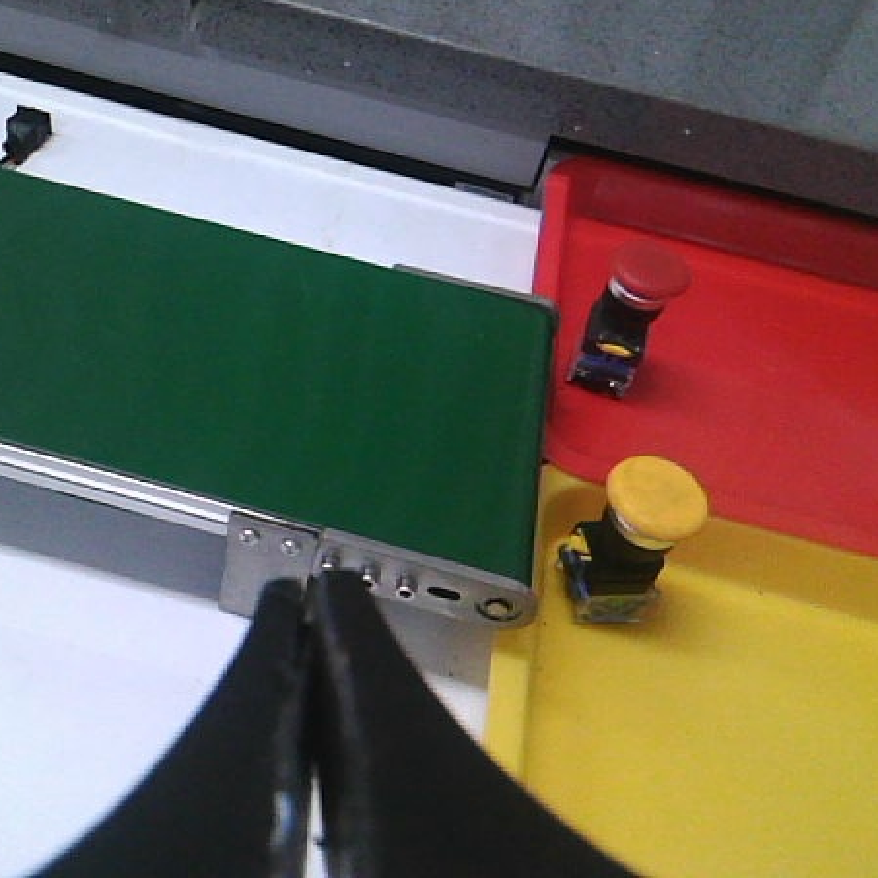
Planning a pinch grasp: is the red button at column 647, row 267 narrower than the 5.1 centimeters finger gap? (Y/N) Y
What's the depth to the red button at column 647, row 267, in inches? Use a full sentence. The camera is separated from the red button at column 647, row 267 by 17.8 inches.
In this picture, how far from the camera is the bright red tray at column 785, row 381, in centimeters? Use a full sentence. The bright red tray at column 785, row 381 has a depth from the camera of 52.0 centimeters.
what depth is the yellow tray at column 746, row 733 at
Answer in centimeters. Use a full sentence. The yellow tray at column 746, row 733 sits 38.3 centimeters from the camera.
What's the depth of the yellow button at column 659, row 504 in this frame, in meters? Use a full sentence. The estimated depth of the yellow button at column 659, row 504 from the camera is 0.359 meters.
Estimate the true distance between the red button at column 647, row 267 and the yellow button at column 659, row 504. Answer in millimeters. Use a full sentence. The 3D distance between the red button at column 647, row 267 and the yellow button at column 659, row 504 comes to 140 millimeters.
